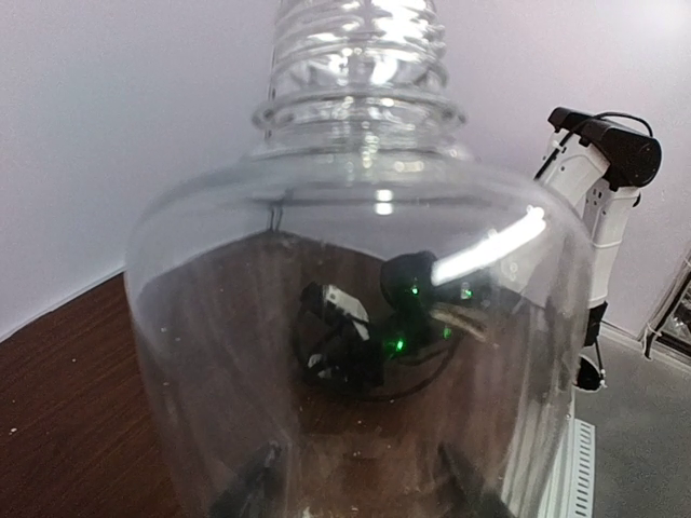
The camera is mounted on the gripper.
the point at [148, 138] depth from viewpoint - 559 millimetres
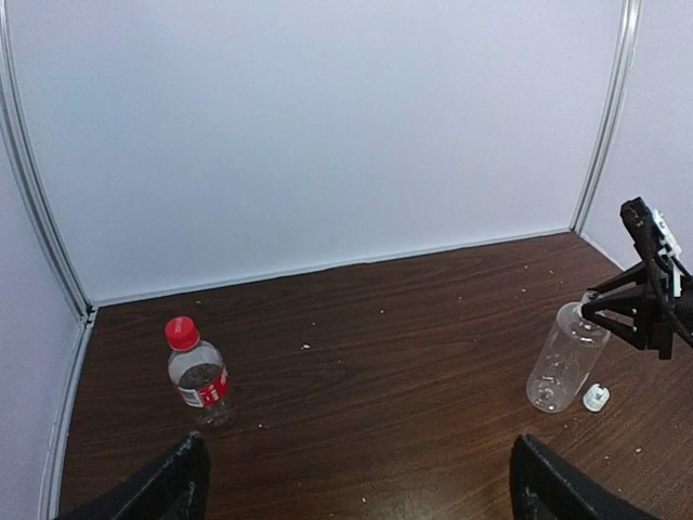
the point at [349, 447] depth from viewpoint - 389 millimetres
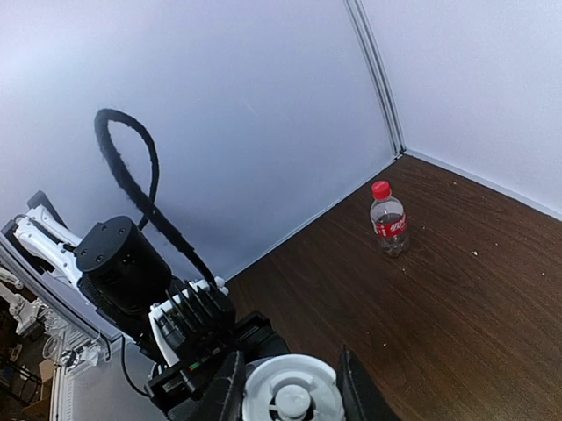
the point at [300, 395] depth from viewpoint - 104 millimetres
